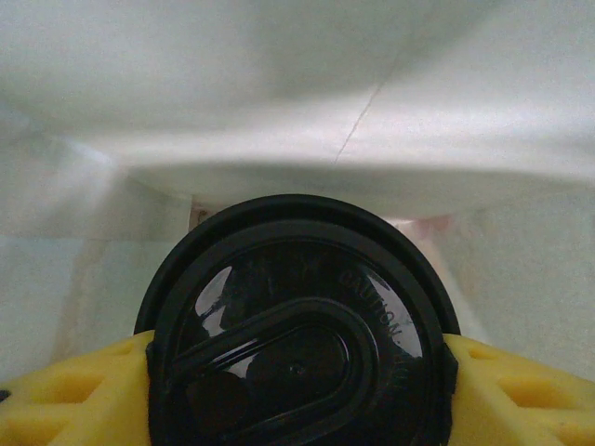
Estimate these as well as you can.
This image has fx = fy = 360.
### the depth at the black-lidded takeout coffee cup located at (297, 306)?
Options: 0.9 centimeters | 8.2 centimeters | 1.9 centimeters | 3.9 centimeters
8.2 centimeters

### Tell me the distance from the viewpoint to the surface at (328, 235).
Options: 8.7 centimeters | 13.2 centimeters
8.7 centimeters

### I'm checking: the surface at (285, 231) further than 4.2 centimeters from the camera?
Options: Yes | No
Yes

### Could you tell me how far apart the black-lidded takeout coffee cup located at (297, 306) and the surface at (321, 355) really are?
1.3 centimeters

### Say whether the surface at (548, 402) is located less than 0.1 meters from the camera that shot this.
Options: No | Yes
Yes

